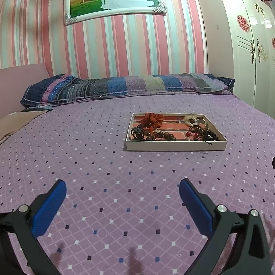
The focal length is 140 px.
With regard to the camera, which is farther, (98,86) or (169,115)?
(98,86)

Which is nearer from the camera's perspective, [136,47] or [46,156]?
[46,156]

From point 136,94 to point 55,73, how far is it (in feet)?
4.389

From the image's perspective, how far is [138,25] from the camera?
1330 mm

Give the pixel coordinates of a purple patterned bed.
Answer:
(99, 138)

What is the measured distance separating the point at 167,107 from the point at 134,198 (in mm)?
658

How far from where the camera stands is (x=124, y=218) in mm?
215

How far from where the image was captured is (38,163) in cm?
35.4

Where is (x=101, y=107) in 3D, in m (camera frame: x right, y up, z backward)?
(-0.230, 0.195, -0.868)

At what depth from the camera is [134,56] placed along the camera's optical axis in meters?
1.532

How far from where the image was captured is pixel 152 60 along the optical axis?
1564 millimetres

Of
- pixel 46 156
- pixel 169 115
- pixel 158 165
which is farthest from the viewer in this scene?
pixel 169 115

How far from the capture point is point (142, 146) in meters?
0.406

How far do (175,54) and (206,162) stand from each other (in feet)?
5.501

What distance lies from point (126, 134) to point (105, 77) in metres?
1.420

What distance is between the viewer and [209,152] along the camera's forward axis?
0.387 metres

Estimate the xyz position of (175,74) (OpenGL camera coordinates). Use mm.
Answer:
(440, 702, -1402)

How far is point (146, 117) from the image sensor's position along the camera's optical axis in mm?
529
